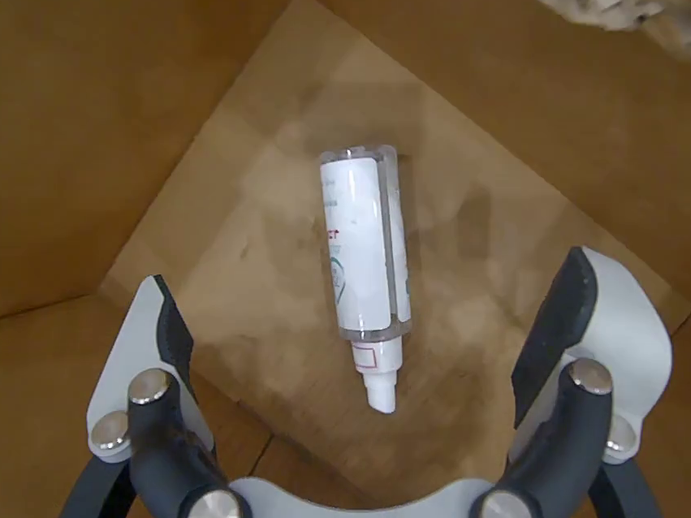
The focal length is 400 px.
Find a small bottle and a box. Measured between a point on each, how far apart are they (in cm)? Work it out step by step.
Small bottle: pixel (363, 263), depth ≈ 19.2 cm
Box: pixel (75, 130), depth ≈ 15.3 cm
Gap across the image ≈ 12.7 cm
Depth gap = 19.2 − 15.3 = 3.9 cm
Straight-line distance = √(gap across the image² + depth gap²) = √(12.7² + 3.9²) = 13.3 cm
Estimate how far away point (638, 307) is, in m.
0.084
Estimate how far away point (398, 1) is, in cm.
15.1
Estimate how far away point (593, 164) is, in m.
0.159
